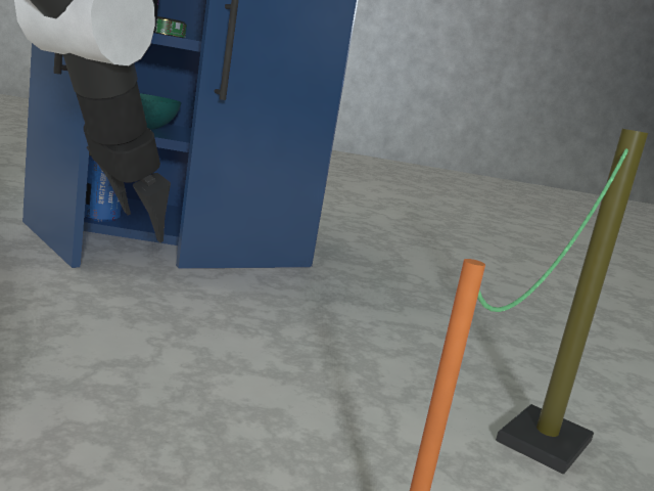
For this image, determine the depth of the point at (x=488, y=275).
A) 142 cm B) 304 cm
A)
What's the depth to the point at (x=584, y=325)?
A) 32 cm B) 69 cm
B)
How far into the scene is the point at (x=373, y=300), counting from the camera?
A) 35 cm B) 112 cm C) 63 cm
B)
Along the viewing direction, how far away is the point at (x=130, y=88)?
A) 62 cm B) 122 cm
A)
